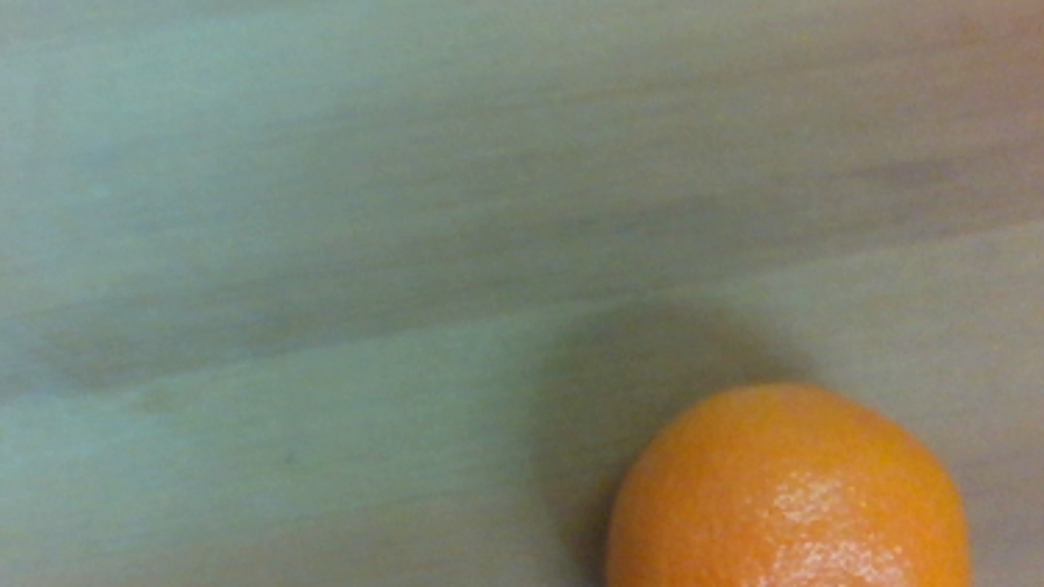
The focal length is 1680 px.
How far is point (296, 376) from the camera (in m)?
0.273
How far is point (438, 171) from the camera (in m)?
0.275
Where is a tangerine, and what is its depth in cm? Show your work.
Location: (786, 557)
Opposite edges: (605, 568), (967, 568)
Size in pixels = 967 - 605 = 362 px
Physical size ≈ 5.1 cm
Depth = focal length × physical size / size in pixels = 1680 × 5.1 / 362 = 23.7 cm
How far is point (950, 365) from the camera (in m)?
0.277
